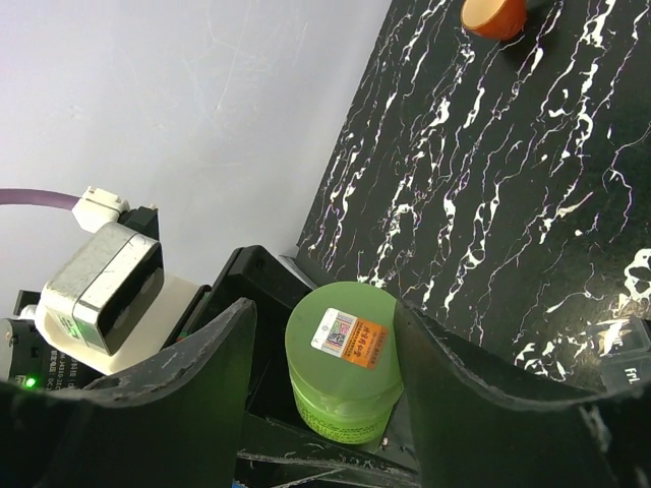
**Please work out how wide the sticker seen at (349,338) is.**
1.7 cm

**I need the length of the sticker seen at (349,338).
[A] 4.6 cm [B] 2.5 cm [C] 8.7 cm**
B

